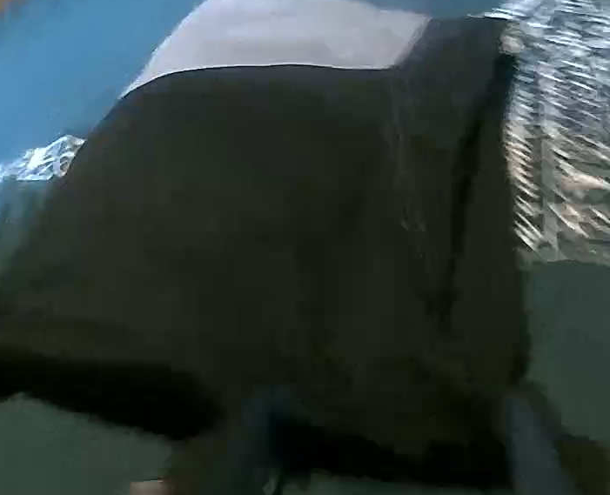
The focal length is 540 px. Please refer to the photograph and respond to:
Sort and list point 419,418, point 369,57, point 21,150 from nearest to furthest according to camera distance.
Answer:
1. point 419,418
2. point 369,57
3. point 21,150

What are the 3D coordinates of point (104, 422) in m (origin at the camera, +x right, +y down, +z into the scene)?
(-0.087, 0.072, 0.209)

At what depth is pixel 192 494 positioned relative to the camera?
0.080 m

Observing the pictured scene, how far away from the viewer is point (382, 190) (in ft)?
0.711

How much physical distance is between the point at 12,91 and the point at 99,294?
446mm

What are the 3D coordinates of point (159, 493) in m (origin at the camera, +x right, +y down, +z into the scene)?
(-0.025, 0.040, 0.081)

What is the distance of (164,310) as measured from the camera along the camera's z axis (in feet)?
0.668

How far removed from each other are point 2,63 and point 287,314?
26.35 inches

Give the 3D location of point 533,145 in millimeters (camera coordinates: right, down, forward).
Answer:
(105, -48, 231)

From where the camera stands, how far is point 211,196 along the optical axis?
0.770 ft

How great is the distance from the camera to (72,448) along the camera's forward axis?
0.206m

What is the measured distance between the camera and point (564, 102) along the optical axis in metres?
0.241

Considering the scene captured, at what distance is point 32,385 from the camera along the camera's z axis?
0.224m

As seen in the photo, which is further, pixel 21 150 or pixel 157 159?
pixel 21 150

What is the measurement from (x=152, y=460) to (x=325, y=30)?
0.280 m

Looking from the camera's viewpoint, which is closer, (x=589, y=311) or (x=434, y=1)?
(x=589, y=311)

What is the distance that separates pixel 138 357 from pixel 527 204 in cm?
16.7

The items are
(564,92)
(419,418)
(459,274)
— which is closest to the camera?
(419,418)

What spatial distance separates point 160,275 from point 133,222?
0.041m

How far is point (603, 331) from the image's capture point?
0.164m

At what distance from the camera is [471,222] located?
8.07 inches

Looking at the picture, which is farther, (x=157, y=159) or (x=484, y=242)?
(x=157, y=159)

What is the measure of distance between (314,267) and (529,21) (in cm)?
22.6
